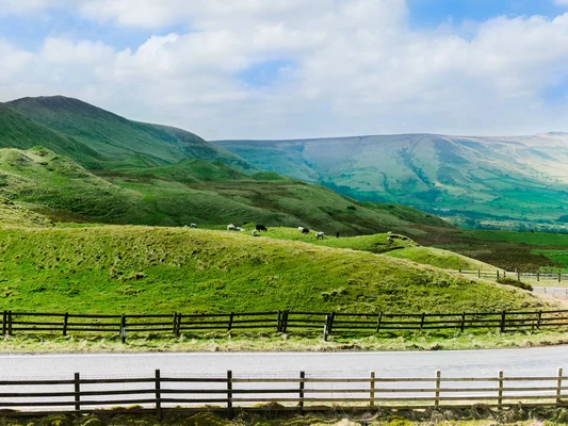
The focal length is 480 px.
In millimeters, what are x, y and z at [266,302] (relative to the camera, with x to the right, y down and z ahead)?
(-1625, 8654, 46179)

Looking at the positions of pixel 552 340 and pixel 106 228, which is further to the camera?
pixel 106 228

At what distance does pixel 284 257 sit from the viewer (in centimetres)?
5583

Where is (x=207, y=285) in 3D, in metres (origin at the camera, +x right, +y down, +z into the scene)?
(-7.80, 7.45, 49.18)

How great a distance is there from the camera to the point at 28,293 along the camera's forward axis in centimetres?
4632

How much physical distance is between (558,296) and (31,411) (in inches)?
2476

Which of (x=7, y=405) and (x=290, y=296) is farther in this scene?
(x=290, y=296)

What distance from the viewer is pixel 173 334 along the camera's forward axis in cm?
3525

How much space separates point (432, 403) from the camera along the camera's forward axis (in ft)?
77.3

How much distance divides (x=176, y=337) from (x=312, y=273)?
68.6 feet

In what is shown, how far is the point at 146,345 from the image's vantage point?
32809 mm

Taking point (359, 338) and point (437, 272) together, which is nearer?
point (359, 338)

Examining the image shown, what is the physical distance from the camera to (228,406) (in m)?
21.9

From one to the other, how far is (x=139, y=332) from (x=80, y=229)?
30.8 m

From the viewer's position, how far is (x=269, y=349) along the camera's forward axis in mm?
32440

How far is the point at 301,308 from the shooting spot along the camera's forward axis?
45.5 meters

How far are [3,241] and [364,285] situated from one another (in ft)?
138

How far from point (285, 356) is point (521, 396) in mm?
13908

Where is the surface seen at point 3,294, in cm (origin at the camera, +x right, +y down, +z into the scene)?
(-2603, 759, 4537)

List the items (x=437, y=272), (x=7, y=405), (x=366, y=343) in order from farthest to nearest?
(x=437, y=272) > (x=366, y=343) > (x=7, y=405)

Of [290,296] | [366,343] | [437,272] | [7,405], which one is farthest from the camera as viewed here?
[437,272]

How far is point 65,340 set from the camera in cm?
3393

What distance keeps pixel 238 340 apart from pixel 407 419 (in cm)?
1534
